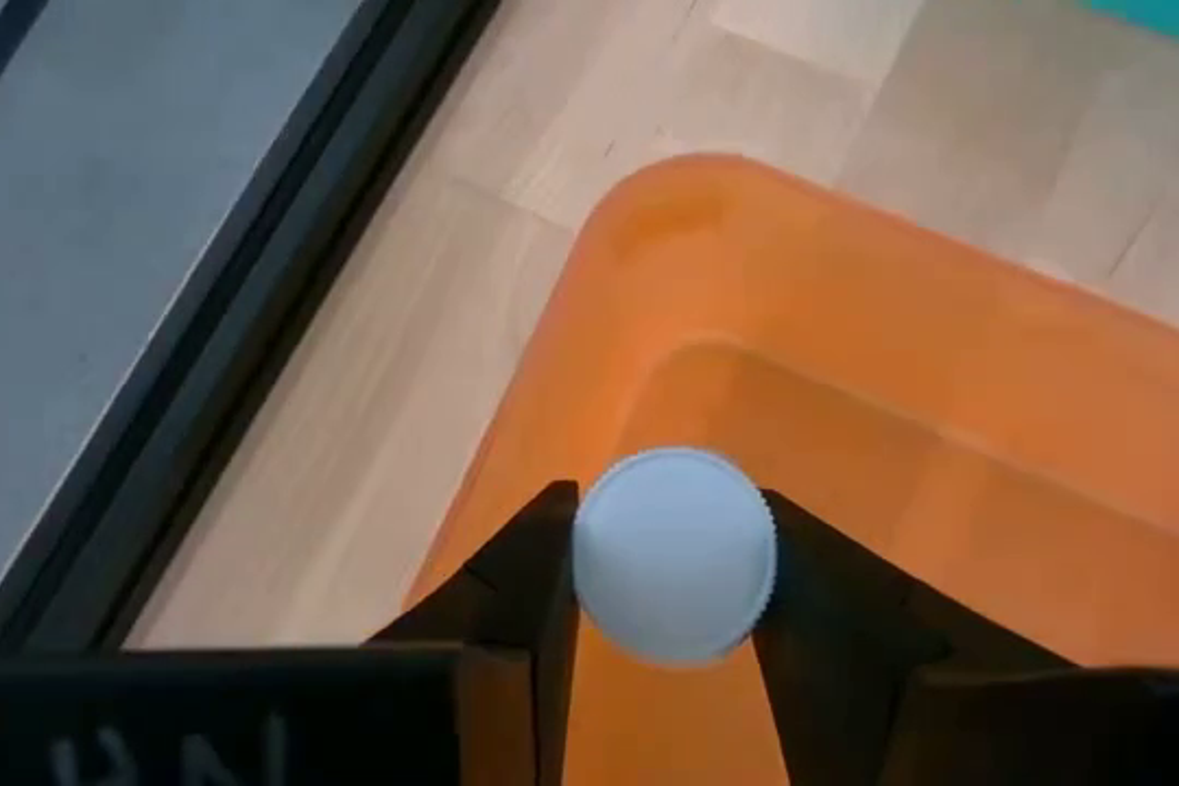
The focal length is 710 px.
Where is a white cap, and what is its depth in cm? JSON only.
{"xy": [673, 525], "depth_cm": 8.5}
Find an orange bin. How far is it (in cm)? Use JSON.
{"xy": [1042, 444], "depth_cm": 15.3}
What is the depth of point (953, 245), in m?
0.16
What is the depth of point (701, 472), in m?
0.09
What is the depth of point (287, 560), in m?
0.16
